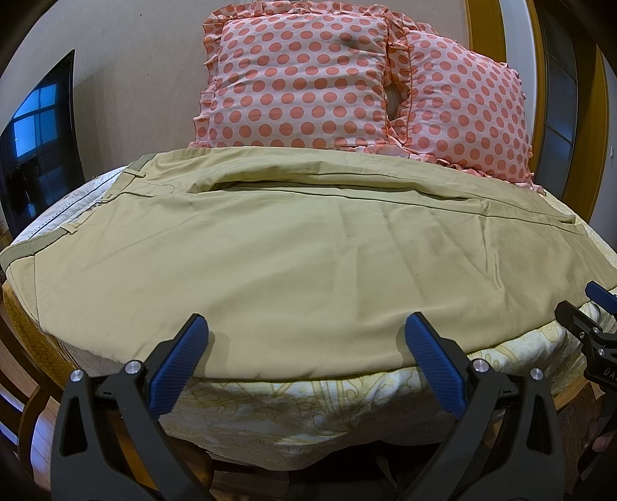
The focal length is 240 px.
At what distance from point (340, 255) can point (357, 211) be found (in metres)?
0.071

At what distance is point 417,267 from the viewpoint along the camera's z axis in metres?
0.150

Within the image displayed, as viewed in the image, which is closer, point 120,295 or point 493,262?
point 120,295

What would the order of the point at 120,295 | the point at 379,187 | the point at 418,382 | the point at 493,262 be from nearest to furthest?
the point at 418,382 → the point at 120,295 → the point at 493,262 → the point at 379,187

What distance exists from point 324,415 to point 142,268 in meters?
0.157

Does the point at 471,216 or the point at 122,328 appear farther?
the point at 471,216

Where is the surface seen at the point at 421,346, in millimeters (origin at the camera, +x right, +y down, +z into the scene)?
(50, 42, 90)

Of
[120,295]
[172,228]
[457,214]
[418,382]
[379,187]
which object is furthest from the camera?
[379,187]

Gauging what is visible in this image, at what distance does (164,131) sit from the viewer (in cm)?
56.2

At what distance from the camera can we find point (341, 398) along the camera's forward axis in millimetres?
93

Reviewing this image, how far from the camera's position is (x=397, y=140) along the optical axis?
1.583 ft

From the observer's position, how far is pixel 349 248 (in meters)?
0.167

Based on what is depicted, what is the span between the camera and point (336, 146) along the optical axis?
0.459 m

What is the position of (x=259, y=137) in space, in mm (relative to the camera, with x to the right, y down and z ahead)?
(-102, -246, 459)

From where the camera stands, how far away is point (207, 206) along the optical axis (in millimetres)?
223

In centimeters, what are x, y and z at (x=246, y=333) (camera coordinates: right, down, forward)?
(-3.1, 4.1, 11.3)

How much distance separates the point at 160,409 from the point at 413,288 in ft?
0.466

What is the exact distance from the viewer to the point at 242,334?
113 mm

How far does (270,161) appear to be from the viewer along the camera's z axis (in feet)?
0.869

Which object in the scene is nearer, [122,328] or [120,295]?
[122,328]

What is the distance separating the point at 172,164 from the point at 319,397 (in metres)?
0.435

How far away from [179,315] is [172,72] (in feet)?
2.415

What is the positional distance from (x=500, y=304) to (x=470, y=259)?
0.171 ft
